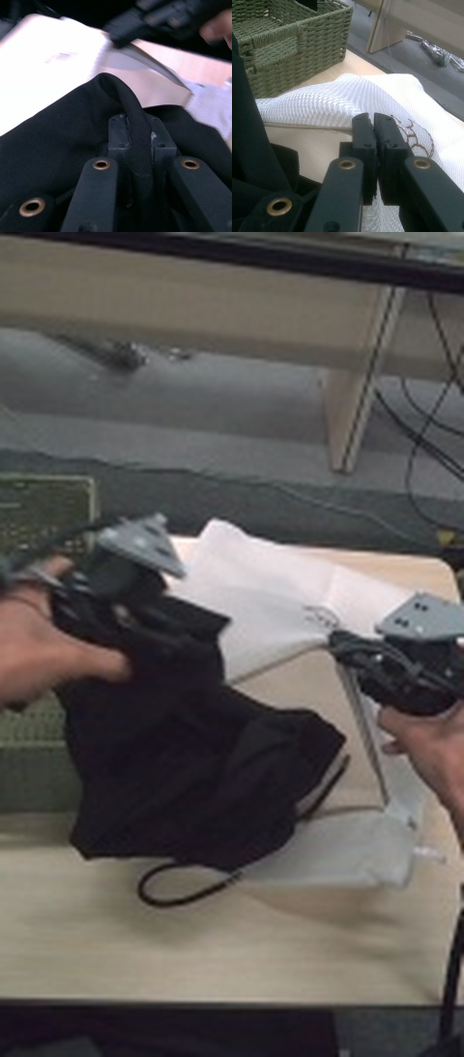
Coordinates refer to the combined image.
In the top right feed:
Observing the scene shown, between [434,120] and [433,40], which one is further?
[433,40]

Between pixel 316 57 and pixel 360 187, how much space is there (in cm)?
38.7

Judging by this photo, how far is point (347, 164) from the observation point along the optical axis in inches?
2.86

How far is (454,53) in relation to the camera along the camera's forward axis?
140.6 cm

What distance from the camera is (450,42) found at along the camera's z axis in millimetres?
1393

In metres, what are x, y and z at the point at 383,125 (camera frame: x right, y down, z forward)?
(0.017, 0.004, 0.099)

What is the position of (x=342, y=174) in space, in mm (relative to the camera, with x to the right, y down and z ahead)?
(-2, 18, 66)

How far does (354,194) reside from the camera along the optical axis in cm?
5.7

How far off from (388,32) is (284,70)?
171.6cm

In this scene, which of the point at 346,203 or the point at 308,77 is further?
the point at 308,77

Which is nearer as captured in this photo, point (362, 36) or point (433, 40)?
point (433, 40)

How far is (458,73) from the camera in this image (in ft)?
6.466

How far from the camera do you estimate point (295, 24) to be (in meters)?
0.330

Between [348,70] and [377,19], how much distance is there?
4.556ft

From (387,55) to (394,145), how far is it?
77.96 inches

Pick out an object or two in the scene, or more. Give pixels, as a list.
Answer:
- white mesh bag [340,109]

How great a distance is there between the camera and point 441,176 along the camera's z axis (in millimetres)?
64

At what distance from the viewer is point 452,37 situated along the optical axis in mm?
1370
